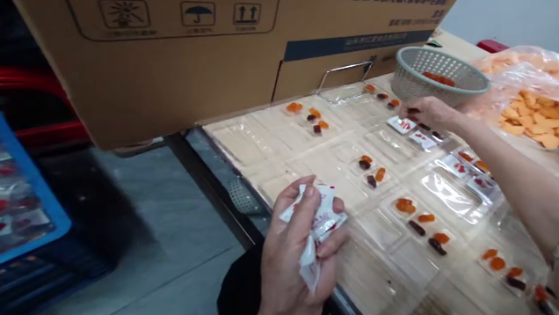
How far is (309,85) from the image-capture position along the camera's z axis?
1.649ft

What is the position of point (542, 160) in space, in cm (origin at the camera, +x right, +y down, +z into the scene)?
(55.5, 2.6, 48.3)

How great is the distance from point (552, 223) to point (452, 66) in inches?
21.22

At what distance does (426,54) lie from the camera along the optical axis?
59.6 cm

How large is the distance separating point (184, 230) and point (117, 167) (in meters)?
0.418

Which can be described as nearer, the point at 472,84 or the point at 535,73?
the point at 535,73

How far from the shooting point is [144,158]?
1.254m

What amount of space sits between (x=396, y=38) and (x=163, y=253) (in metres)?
1.016

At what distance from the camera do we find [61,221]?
672 millimetres

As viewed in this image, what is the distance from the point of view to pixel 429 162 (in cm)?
44.5

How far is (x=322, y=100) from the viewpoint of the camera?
0.537 metres

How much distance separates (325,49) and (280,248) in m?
0.363

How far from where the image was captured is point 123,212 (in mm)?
1121

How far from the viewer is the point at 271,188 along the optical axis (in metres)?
0.395

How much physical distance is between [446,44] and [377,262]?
3.573ft

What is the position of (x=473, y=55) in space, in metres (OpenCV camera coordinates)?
(0.727, -0.500, 0.828)

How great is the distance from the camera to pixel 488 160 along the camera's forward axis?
0.316 metres

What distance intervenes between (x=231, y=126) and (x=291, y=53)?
17.5 centimetres

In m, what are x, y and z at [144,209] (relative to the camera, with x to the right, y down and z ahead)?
(-0.400, 0.199, 1.115)
